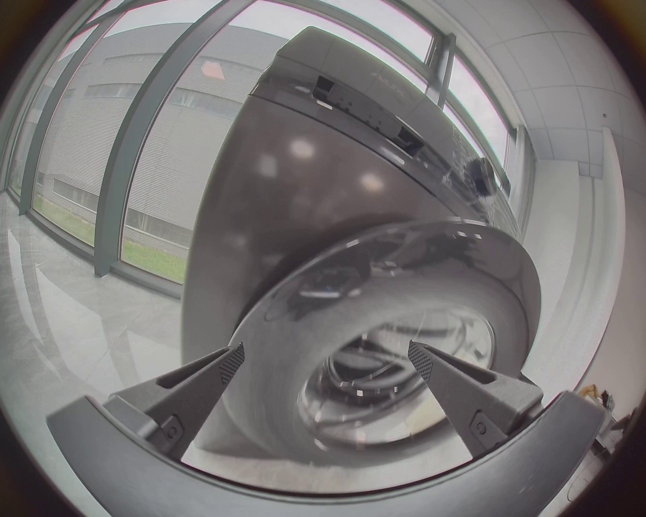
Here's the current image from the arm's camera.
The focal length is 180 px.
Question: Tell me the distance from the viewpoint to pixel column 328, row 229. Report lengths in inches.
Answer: It's about 6.2 inches away.

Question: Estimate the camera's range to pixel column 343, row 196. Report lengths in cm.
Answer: Pixel column 343, row 196 sits about 15.2 centimetres away.

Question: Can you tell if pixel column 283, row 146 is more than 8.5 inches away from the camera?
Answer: nope

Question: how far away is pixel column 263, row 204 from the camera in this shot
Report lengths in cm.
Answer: About 13.8 centimetres.

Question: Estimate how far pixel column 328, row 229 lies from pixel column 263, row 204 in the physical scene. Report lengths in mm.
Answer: Estimated: 61 millimetres.

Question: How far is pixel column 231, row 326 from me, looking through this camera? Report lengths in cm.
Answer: The depth is 16.1 centimetres.

